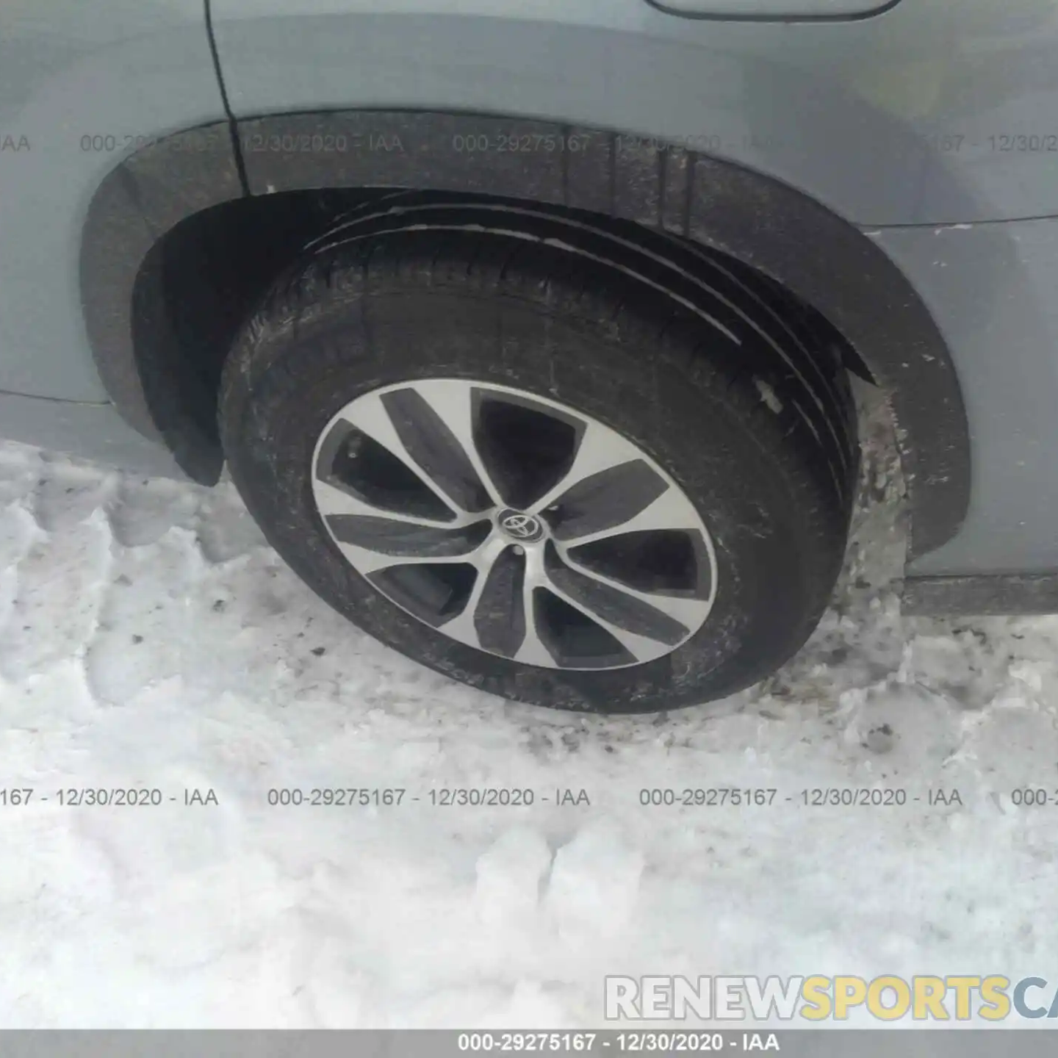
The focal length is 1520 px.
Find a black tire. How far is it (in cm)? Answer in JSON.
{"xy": [580, 363], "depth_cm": 161.5}
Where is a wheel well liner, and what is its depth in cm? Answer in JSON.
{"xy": [447, 159], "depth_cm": 148.8}
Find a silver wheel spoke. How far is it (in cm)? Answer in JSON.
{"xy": [651, 599], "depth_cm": 183.4}
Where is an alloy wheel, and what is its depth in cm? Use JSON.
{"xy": [513, 525], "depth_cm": 182.4}
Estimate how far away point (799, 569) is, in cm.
174.4
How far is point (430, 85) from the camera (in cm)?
144.5
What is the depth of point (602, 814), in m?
1.98
